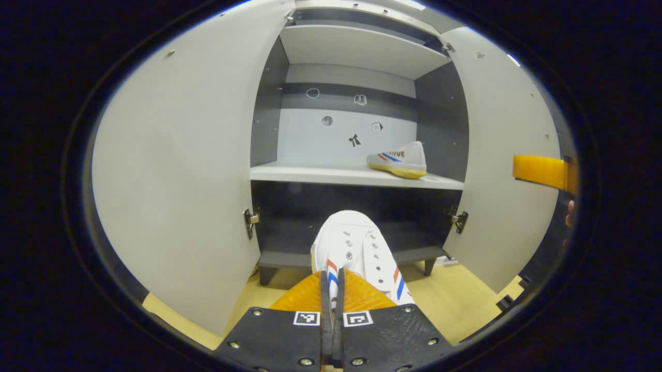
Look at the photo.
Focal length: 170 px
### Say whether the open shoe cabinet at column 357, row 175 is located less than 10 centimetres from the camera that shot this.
no

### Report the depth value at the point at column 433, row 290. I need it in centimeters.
30.6

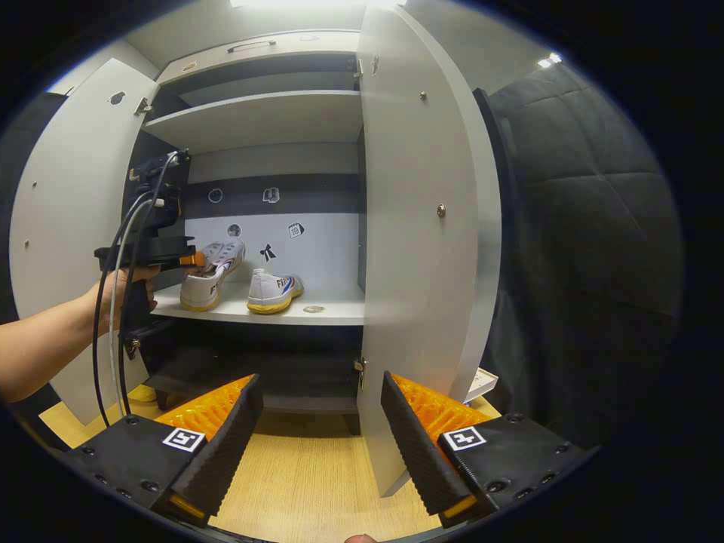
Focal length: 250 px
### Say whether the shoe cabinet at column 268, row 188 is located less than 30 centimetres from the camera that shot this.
no

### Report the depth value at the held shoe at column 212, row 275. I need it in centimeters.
36.1

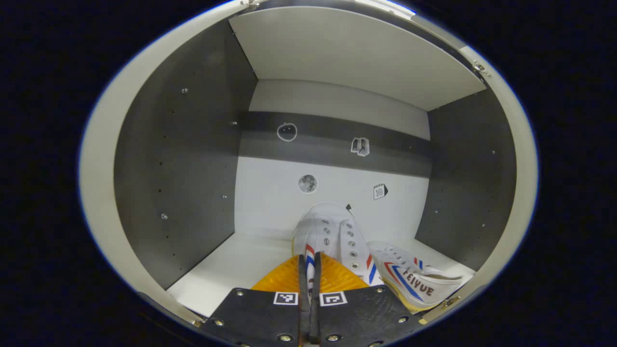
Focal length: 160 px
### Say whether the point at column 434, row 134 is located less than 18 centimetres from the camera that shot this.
no

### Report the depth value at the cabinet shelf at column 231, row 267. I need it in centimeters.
20.7

